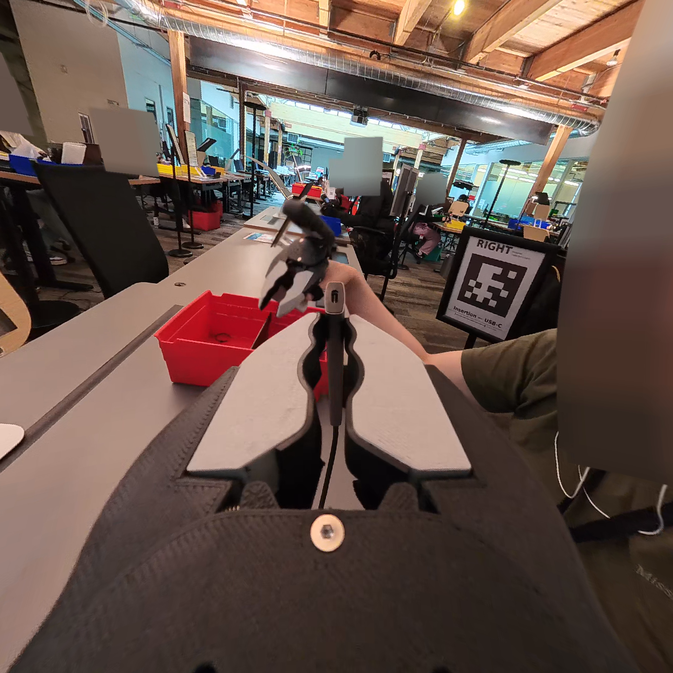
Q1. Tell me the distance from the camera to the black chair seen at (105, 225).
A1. approximately 91.2 centimetres

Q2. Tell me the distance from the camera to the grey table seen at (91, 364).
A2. approximately 50.9 centimetres

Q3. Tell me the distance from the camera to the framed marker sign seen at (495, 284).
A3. approximately 81.5 centimetres

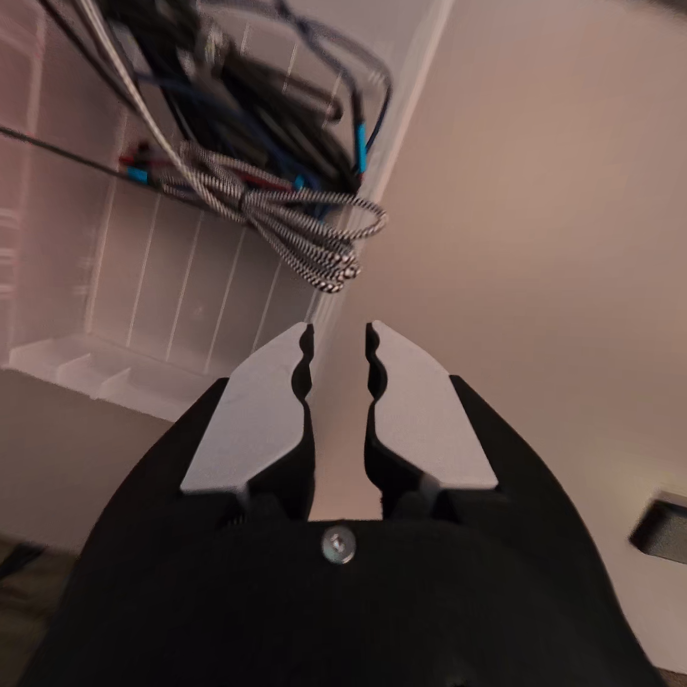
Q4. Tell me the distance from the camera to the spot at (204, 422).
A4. approximately 7.9 centimetres

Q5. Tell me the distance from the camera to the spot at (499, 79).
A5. approximately 20.6 centimetres

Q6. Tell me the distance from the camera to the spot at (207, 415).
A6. approximately 8.0 centimetres

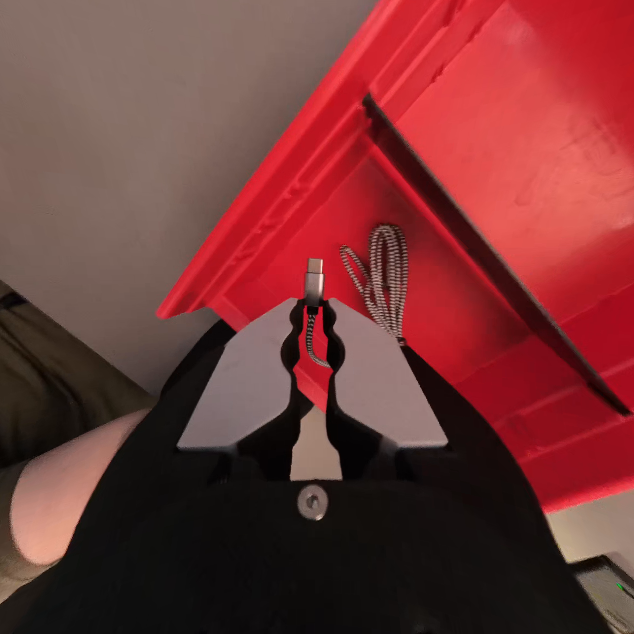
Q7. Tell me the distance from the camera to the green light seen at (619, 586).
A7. approximately 30.3 centimetres

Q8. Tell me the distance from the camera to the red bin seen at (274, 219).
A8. approximately 14.3 centimetres

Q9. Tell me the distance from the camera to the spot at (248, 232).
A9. approximately 13.5 centimetres

